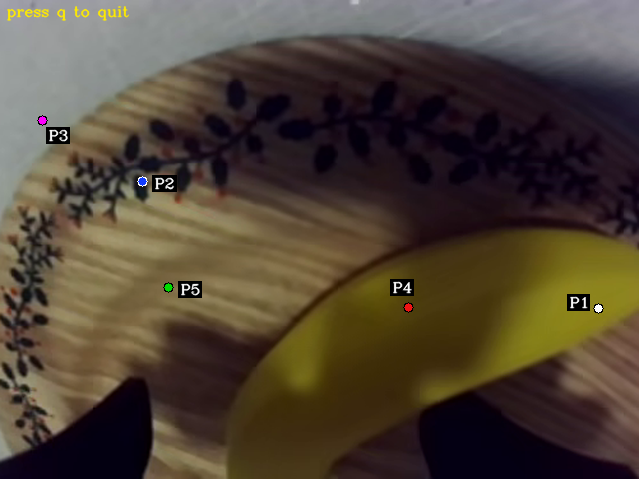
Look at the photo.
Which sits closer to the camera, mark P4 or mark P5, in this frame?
mark P4
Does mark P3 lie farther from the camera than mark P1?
yep
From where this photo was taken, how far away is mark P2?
14.1 cm
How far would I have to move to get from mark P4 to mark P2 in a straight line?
8.5 cm
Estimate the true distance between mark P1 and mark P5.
12.9 cm
